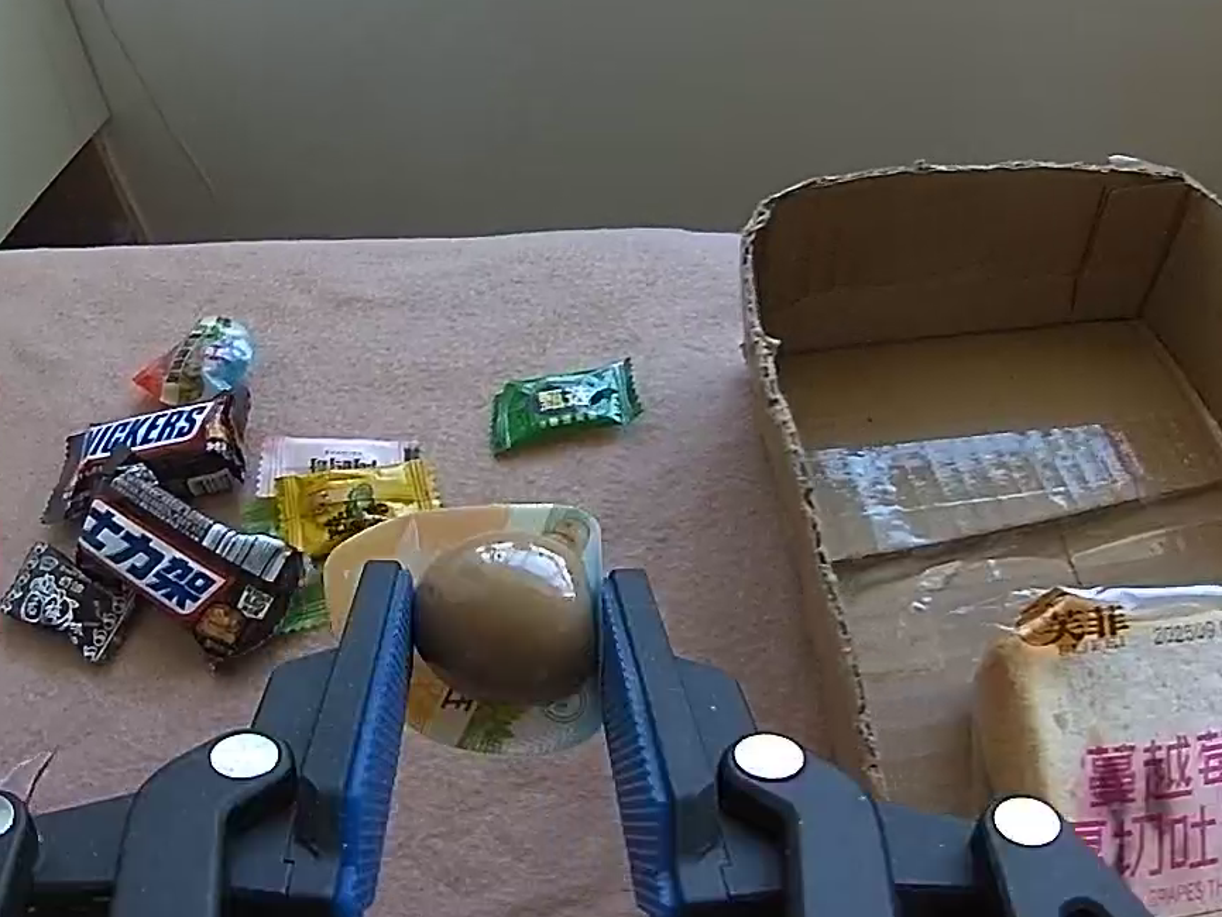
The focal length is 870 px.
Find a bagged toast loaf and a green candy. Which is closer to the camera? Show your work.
Bagged toast loaf: pixel (1181, 780), depth ≈ 11.5 cm
Green candy: pixel (563, 407), depth ≈ 26.1 cm
Compare the depths: 11.5 < 26.1
Answer: bagged toast loaf
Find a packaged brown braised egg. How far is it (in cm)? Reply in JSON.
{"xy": [504, 618], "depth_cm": 10.9}
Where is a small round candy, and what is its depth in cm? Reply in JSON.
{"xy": [201, 357], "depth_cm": 28.7}
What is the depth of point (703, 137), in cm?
70.4
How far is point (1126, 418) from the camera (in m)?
0.22
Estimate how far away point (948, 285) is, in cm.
24.7
